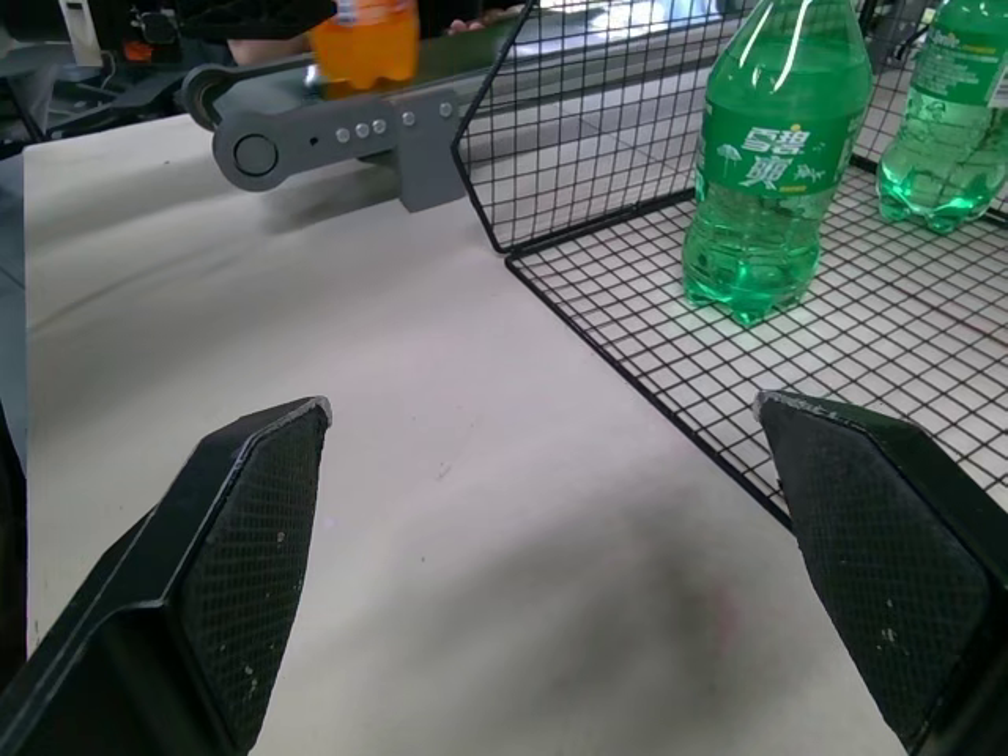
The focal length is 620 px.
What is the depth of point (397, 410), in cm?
25.7
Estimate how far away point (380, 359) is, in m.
0.28
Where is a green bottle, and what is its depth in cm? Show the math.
Position in the image: (781, 166)
Opposite edges: (698, 149), (845, 169)
Span in the image = sqrt((845 - 698)**2 + (169 - 149)**2) = 148 px
Actual span ~ 5.8 cm
Depth = focal length * actual span / span in the image = 620 * 5.8 / 148 = 24.3 cm
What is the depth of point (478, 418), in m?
0.25
